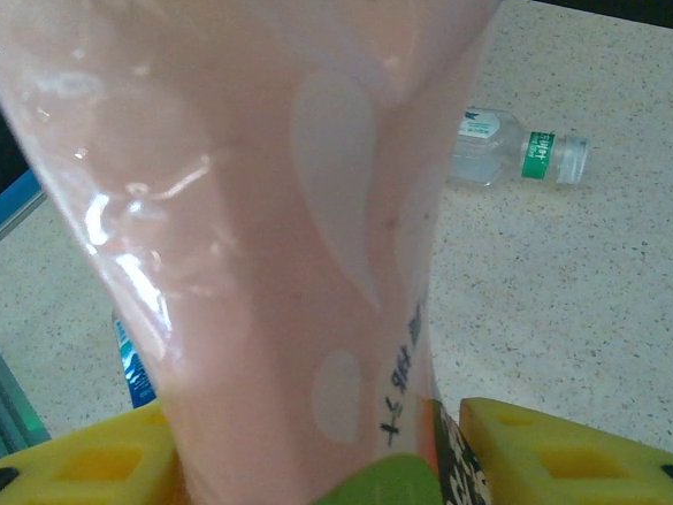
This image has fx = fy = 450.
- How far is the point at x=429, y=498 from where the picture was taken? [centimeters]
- about 6.2 cm
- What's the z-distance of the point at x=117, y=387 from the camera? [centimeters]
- about 41.7 cm
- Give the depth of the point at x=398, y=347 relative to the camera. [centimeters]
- about 6.1 cm
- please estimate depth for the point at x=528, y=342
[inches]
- about 13.8 in
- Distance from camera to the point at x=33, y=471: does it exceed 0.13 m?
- no
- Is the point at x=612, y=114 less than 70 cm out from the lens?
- yes
